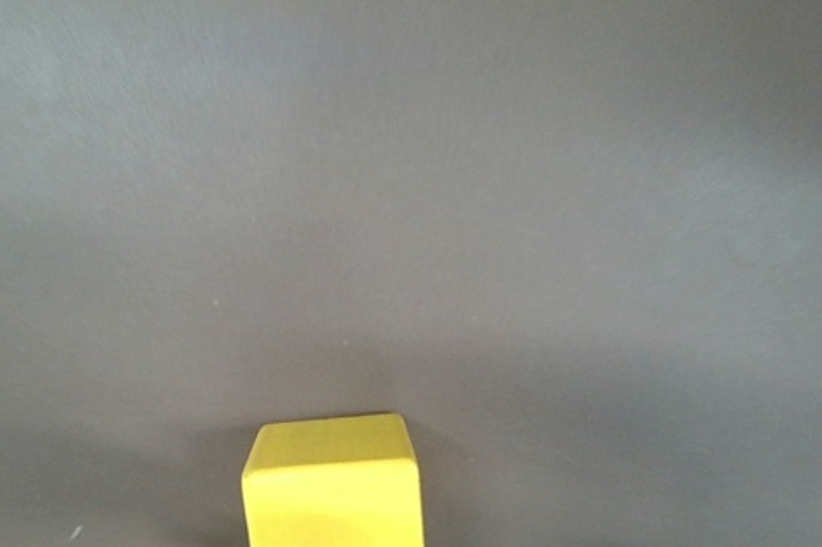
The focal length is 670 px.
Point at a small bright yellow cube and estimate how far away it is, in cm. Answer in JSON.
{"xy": [337, 518], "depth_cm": 18.9}
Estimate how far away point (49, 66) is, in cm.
20.8
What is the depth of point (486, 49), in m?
0.204
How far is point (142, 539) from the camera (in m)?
0.242
